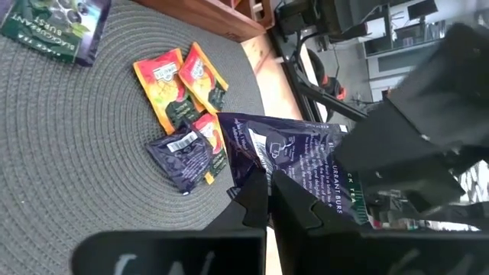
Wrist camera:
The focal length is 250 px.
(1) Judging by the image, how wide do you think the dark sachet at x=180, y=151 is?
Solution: 0.058 metres
